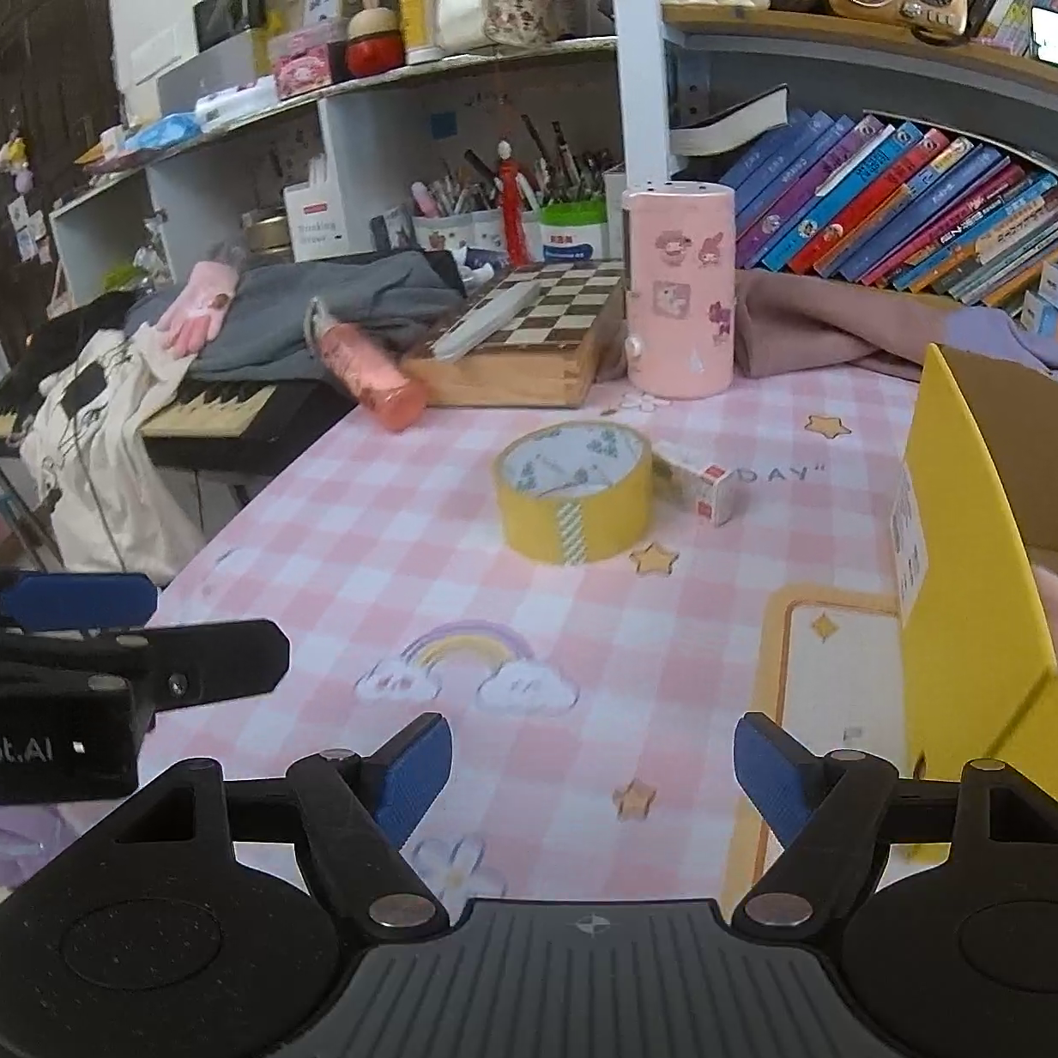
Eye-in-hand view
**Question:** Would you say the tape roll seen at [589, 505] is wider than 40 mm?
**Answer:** yes

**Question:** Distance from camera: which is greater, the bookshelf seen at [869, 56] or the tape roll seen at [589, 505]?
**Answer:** The bookshelf is deeper.

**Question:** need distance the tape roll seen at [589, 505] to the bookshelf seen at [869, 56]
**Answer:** approx 0.573 m

